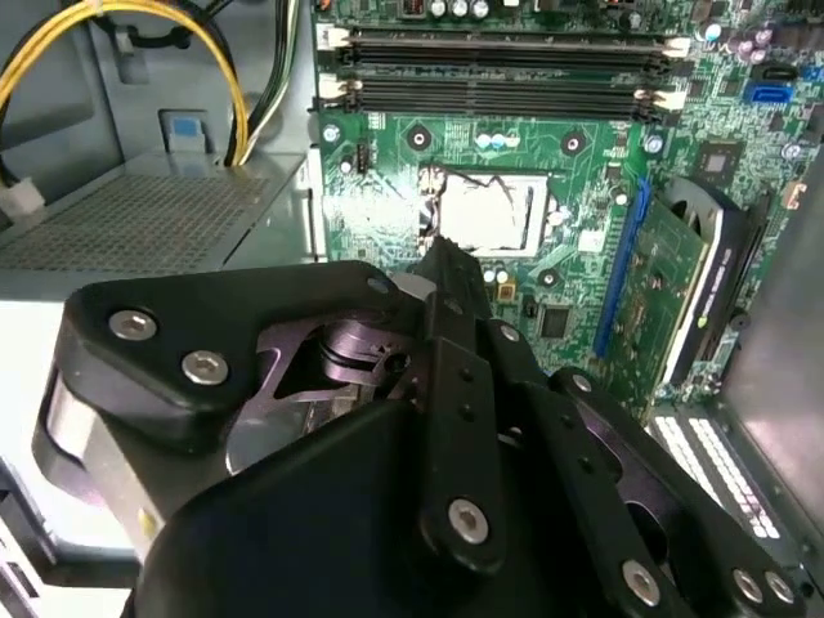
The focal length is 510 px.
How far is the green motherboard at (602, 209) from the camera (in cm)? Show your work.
Actual size ~ 24.1 cm
Edge pixels: (323, 209), (796, 209)
Size in the image = 796 - 323 = 473 px
Depth = focal length * actual size / size in the image = 510 * 24.1 / 473 = 26.0 cm
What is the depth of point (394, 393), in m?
0.109
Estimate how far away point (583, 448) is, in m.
0.092
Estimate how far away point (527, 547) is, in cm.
7.5
